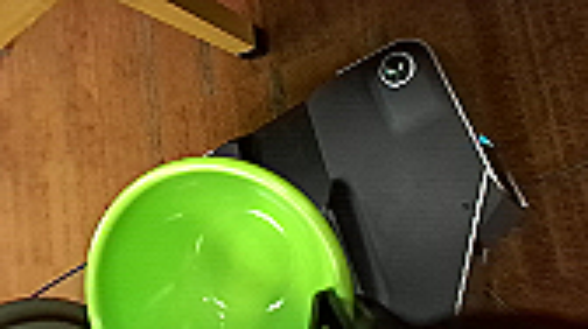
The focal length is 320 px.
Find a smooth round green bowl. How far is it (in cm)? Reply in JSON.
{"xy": [215, 257], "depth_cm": 16.7}
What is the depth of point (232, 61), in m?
1.04
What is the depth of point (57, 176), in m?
1.67
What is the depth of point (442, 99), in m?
0.46
